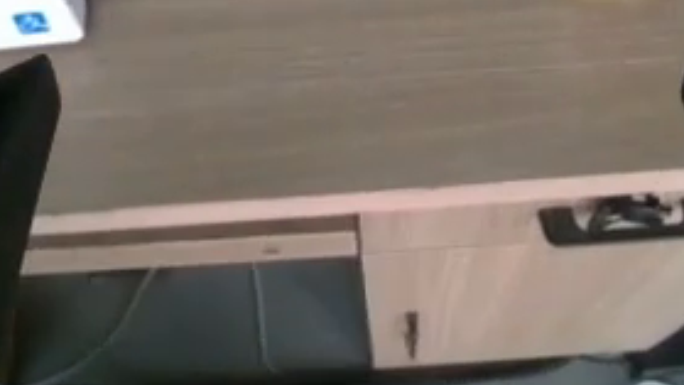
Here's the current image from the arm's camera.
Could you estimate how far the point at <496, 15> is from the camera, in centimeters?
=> The point at <496, 15> lies at roughly 44cm from the camera.
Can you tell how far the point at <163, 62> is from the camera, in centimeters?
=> In camera coordinates, the point at <163, 62> has a depth of 43cm.
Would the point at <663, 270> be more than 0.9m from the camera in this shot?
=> Nope
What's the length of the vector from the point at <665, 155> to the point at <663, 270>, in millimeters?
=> The distance separating the point at <665, 155> and the point at <663, 270> is roughly 273mm.
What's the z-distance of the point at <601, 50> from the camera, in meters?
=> Relative to the camera, the point at <601, 50> sits at a depth of 0.43m.
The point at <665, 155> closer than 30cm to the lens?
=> Nope
